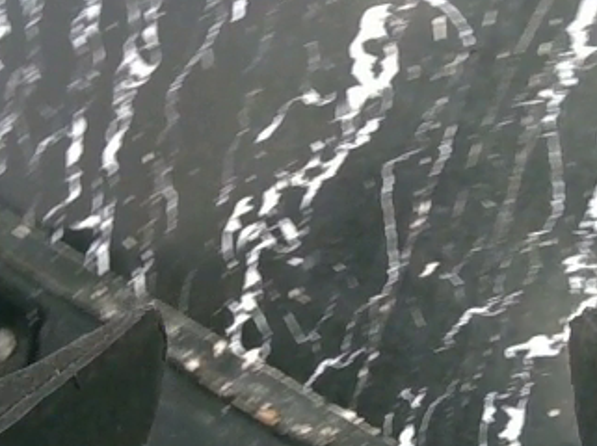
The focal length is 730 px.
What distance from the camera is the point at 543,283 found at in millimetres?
316

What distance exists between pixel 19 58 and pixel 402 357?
33.6 cm

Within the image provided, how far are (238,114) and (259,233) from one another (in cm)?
6.7

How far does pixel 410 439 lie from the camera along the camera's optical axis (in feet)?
1.172

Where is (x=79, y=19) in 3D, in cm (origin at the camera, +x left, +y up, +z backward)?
(13.8, 12.9, -47.9)

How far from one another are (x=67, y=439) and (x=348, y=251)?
0.900 ft

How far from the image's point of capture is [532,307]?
32.0cm

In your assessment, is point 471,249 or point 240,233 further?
point 240,233

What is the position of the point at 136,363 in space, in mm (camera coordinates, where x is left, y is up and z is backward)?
(29, -25, -134)

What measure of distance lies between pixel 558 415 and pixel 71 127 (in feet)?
1.135

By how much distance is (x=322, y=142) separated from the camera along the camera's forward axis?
0.379 meters

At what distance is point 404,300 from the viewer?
35.6 centimetres

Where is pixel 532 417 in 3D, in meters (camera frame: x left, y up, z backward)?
(-0.106, -0.088, -0.322)

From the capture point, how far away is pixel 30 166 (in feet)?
1.678

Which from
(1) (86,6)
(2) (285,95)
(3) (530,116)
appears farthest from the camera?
(1) (86,6)

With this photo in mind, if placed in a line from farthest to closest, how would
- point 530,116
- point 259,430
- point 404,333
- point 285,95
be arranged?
point 259,430, point 285,95, point 404,333, point 530,116

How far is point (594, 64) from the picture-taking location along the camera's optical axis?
300 mm

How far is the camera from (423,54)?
0.345 metres

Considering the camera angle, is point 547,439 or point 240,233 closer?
point 547,439

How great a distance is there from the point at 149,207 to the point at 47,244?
0.099 m

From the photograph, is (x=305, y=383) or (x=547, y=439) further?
(x=305, y=383)

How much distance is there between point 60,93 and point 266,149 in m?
0.171

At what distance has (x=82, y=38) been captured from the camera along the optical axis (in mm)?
477
